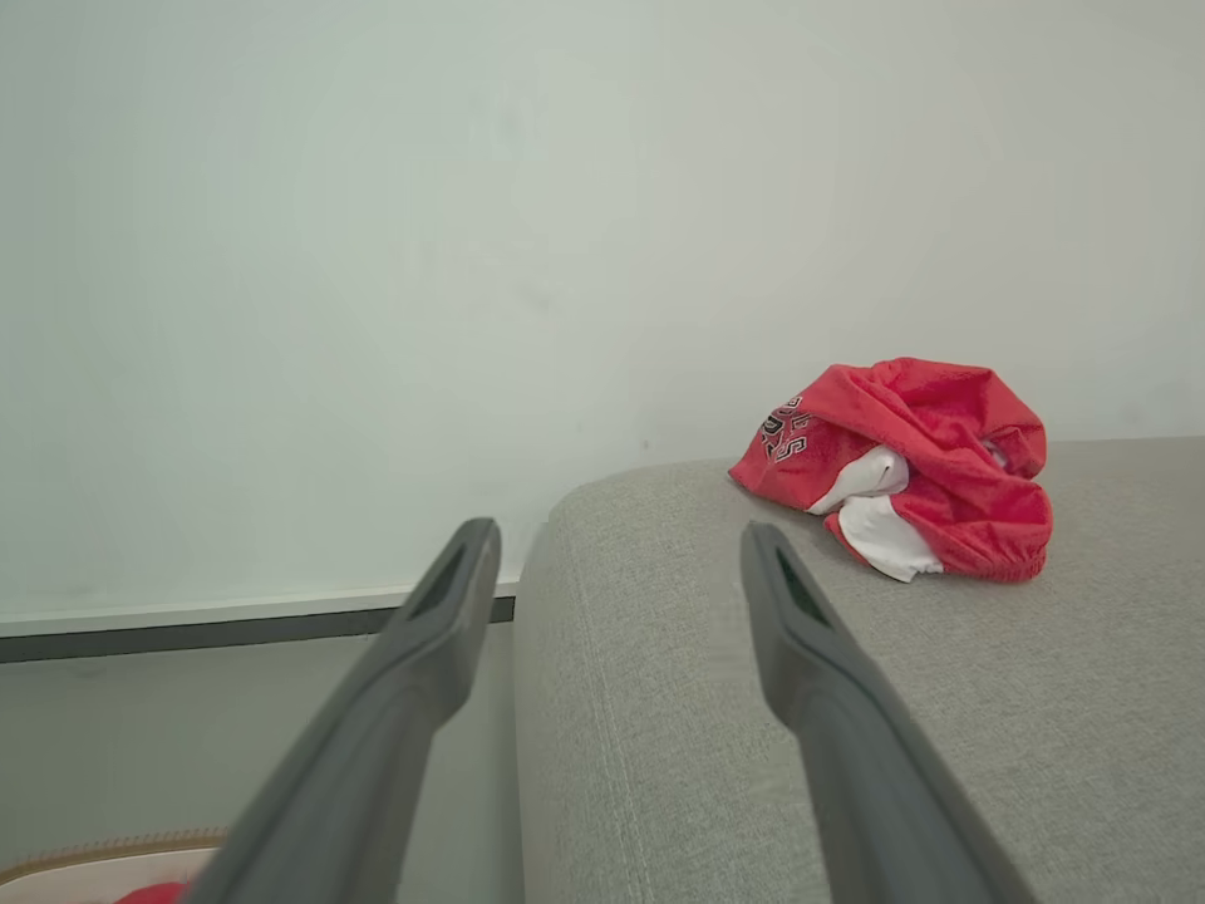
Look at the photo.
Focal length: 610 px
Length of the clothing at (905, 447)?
200 millimeters

